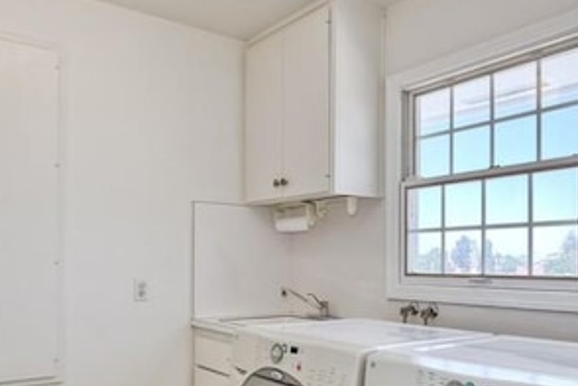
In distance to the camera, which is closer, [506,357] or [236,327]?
[506,357]

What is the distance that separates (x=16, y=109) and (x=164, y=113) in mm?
720

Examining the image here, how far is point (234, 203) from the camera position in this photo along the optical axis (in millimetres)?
3224

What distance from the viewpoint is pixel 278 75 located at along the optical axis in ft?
9.97

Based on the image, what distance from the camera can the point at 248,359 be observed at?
2.04 meters

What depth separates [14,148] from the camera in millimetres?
2528

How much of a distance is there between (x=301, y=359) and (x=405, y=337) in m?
0.42

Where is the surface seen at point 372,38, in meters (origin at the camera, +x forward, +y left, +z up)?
(2.86, -0.42, 0.74)

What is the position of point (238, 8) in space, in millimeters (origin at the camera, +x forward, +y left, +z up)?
(2945, 247, 904)

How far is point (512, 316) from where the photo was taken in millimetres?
2209

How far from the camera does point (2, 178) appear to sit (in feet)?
8.16

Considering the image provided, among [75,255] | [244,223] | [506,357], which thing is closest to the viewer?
[506,357]

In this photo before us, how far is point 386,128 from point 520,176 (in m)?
0.72

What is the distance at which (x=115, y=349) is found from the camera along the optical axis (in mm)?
2704

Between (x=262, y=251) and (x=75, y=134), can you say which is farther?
(x=262, y=251)

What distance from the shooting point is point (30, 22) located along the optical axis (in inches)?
105

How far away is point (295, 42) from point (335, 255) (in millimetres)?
1119

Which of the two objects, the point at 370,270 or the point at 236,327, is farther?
the point at 370,270

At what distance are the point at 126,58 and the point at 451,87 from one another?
160cm

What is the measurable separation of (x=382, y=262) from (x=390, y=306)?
22 centimetres

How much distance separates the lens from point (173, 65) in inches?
121

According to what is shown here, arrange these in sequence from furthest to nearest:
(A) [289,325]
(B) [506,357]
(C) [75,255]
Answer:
(C) [75,255] > (A) [289,325] > (B) [506,357]

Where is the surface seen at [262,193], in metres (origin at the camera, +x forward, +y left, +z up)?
(3.11, 0.14, -0.02)
